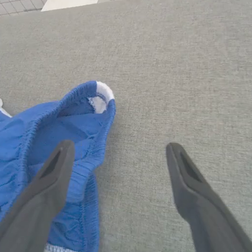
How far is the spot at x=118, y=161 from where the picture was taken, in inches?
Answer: 7.7 in.
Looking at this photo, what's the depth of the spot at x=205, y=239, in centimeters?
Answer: 6.8 cm.
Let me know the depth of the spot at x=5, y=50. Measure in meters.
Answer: 0.326 m.
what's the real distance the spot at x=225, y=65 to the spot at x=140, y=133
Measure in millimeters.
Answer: 103 mm.
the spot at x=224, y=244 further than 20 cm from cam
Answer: No.
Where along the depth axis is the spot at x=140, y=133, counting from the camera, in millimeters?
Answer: 204 mm.
